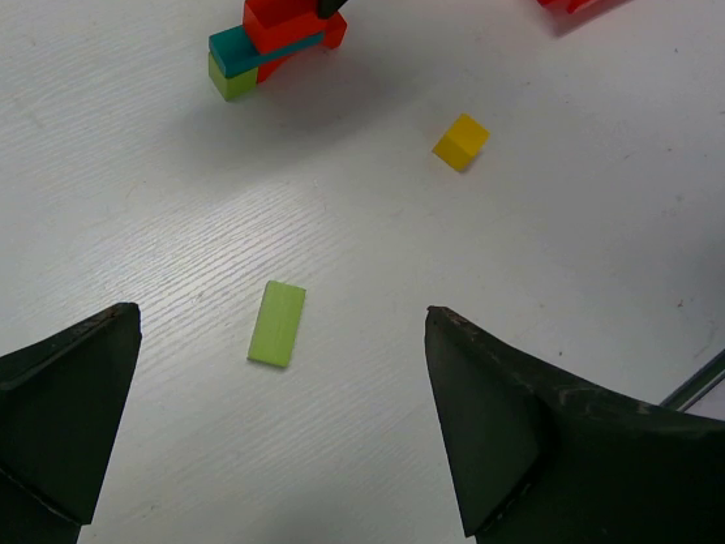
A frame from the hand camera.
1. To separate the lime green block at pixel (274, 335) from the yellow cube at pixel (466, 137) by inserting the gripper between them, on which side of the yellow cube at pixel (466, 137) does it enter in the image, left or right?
left
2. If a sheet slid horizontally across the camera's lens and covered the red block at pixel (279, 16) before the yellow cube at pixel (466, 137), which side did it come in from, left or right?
left
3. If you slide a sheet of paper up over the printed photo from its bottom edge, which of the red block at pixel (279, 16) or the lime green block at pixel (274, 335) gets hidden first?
the lime green block
